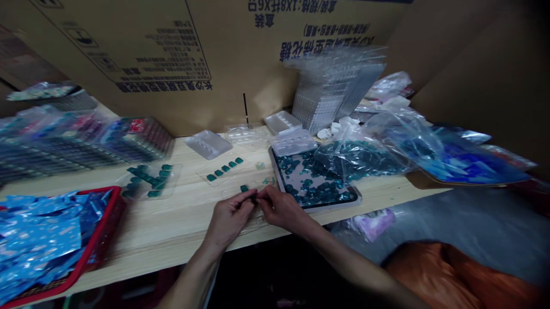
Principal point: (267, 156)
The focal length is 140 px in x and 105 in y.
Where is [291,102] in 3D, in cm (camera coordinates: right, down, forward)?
(9.9, -29.2, 56.0)

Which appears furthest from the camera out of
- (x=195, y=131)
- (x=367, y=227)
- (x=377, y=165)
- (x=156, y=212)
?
(x=195, y=131)

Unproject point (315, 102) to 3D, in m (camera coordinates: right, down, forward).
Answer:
(0.154, -0.229, 0.437)

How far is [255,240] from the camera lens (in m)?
0.301

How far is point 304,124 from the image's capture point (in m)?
0.514

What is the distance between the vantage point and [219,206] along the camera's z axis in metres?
0.247

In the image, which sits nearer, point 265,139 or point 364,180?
point 364,180

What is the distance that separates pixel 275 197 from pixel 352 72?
46.9 cm

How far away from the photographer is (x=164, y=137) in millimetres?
486

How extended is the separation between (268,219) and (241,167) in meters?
0.243

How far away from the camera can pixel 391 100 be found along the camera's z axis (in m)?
0.694

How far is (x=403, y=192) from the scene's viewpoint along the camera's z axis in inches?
15.21

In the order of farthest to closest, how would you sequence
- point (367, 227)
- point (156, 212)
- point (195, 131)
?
1. point (195, 131)
2. point (367, 227)
3. point (156, 212)

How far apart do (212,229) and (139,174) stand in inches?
13.18

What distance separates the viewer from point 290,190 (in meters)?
0.375

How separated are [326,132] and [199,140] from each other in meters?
0.481

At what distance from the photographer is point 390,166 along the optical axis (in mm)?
396

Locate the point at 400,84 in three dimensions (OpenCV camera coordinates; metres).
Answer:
(0.696, -0.499, 0.712)

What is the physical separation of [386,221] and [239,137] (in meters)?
0.655

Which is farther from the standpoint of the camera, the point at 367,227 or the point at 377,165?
the point at 367,227

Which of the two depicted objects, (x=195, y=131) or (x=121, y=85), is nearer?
(x=121, y=85)

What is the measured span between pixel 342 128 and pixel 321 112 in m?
0.115

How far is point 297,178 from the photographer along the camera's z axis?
0.416 meters
